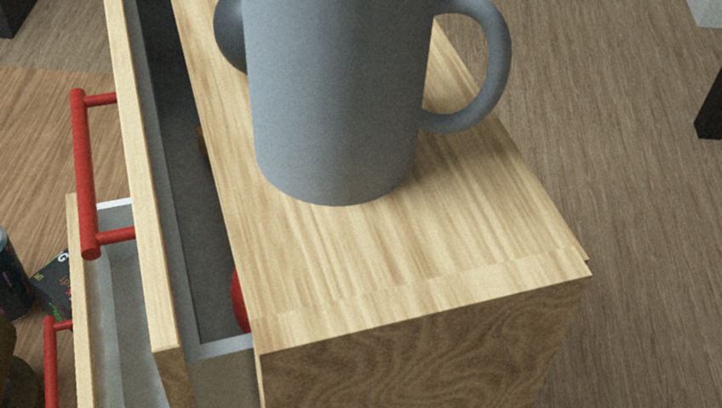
<question>What is the direct line distance between point x=455, y=263 and the mug located at x=352, y=91?
A) 0.049 m B) 0.027 m C) 0.092 m D) 0.171 m</question>
<answer>C)</answer>
<question>Is point x=8, y=287 or point x=455, y=263 the nearer one?
A) point x=8, y=287 B) point x=455, y=263</question>
<answer>B)</answer>
<question>What's the camera depth reading for the mug located at x=352, y=91?
A) 0.302 m B) 0.641 m C) 0.440 m</question>
<answer>A)</answer>
<question>Need the camera-distance difference: point x=39, y=67 minus point x=297, y=264.
A) 4.017 m B) 2.212 m</question>
<answer>B)</answer>
<question>Work out how much farther point x=133, y=281 lies from the camera than point x=277, y=366 does.
A) 0.217 m B) 0.455 m</question>
<answer>B)</answer>
<question>Could you estimate how far point x=69, y=346 is from the camera?
A) 0.871 m B) 0.408 m</question>
<answer>A)</answer>
<question>Give the 3D distance separating point x=133, y=281 and point x=39, y=67.
A) 2.055 m B) 1.205 m</question>
<answer>A)</answer>
